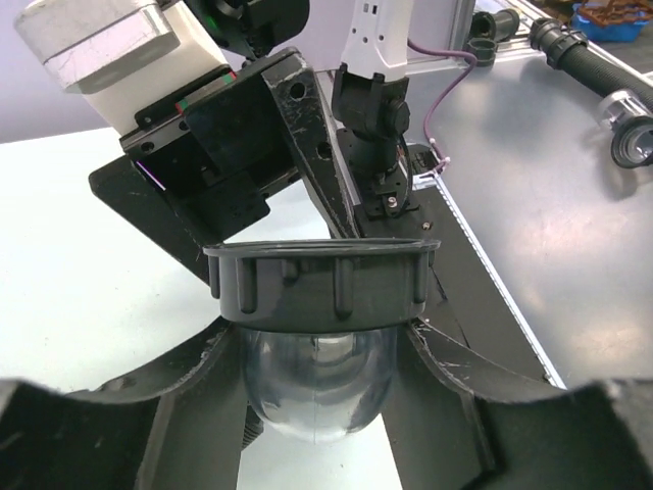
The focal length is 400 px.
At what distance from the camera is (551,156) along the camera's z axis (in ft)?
1.87

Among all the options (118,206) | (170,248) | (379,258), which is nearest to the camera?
(379,258)

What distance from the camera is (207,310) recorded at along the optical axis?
43.4 centimetres

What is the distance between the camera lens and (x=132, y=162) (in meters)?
0.17

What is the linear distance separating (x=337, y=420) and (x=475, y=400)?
5.8cm

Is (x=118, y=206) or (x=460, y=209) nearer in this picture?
(x=118, y=206)

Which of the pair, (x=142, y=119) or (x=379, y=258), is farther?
(x=142, y=119)

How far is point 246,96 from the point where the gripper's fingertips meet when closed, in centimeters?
9.9

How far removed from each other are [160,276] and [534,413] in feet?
1.57

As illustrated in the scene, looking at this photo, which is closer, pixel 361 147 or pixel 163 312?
pixel 163 312

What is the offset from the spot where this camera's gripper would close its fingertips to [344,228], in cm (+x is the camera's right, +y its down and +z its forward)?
(1.0, -2.8, 6.4)

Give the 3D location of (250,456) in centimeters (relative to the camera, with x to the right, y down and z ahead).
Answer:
(-6.8, 17.7, 33.7)

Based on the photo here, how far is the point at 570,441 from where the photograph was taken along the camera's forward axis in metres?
0.04

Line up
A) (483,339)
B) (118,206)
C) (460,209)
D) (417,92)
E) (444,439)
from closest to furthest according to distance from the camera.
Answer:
(444,439)
(118,206)
(483,339)
(460,209)
(417,92)

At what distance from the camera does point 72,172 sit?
1.999ft

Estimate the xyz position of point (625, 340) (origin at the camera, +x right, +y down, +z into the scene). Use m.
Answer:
(0.288, 0.090, 0.384)

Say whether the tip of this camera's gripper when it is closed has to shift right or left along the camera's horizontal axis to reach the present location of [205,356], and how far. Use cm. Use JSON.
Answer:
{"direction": "left", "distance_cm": 2.6}

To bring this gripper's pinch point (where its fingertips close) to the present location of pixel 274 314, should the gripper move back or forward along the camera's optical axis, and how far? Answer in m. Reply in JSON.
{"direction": "back", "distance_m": 0.049}

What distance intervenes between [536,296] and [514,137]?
0.29 m

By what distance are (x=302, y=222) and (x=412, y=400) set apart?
0.42 m

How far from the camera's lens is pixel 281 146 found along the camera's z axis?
21.6 centimetres

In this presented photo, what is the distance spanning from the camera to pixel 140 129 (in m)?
0.18

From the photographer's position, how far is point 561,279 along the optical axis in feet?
1.42

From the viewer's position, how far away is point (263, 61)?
0.18 metres

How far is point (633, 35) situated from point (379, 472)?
11.029 ft

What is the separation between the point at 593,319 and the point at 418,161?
0.29m

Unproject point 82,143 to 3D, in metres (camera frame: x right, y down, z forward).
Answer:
(-0.414, -0.175, 0.660)
